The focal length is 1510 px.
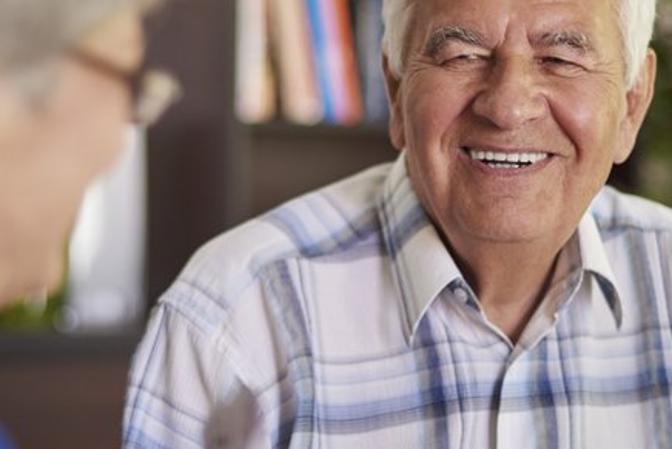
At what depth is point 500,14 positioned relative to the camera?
170 cm

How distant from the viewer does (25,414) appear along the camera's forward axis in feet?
12.2

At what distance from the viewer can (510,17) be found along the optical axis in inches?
66.7

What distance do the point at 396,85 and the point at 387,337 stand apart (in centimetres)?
32

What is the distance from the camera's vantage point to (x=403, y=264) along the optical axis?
5.76 feet

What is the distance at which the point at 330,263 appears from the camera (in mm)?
1765

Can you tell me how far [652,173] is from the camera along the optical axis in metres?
4.60

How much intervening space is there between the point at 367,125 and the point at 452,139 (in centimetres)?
235

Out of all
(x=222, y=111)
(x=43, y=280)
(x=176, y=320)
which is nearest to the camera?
(x=43, y=280)

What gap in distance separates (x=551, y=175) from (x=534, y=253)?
9cm

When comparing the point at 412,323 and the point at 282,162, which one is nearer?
the point at 412,323

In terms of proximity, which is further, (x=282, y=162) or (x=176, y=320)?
(x=282, y=162)

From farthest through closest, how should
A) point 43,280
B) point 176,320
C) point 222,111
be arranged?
point 222,111 > point 176,320 > point 43,280

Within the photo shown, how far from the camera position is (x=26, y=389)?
372 centimetres

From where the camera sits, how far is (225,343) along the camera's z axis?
1.67 m

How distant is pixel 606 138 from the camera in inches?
69.2

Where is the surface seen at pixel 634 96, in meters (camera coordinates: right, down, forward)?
(0.37, -0.16, 1.85)

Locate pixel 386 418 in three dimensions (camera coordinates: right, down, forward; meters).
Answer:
(0.06, 0.22, 1.70)

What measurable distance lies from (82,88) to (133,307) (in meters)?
3.42

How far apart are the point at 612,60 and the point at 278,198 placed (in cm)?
259

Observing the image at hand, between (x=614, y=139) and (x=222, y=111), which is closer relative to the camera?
(x=614, y=139)

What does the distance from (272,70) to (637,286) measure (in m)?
2.29

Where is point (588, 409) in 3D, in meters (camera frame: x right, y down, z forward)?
(0.30, 0.22, 1.75)
